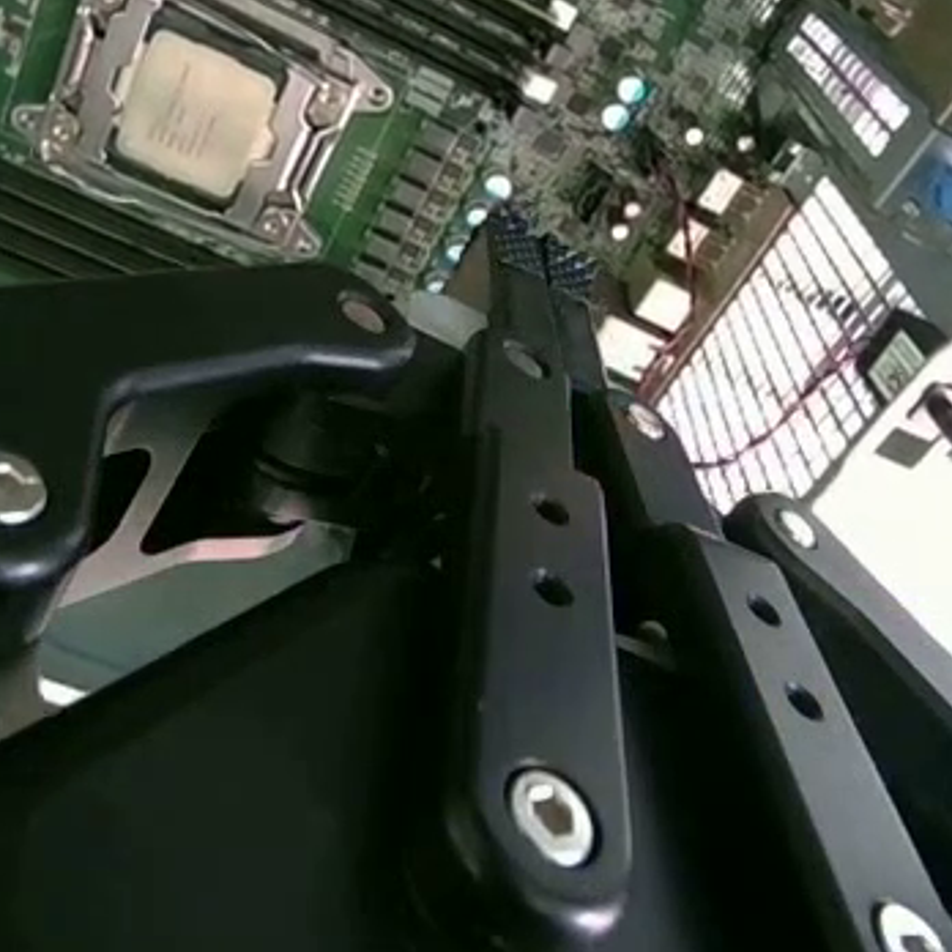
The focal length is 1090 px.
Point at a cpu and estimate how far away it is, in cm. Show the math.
Position in the image: (195, 116)
Edge pixels: (131, 85), (265, 152)
Apparent size = √((265 - 131)² + (152 - 85)²) = 150 px
Real size ≈ 4.4 cm
Distance = focal length · real size / apparent size = 1090 · 4.4 / 150 = 32.0 cm
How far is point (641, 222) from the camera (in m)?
0.344
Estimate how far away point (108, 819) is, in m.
0.058
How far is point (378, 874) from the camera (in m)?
0.062
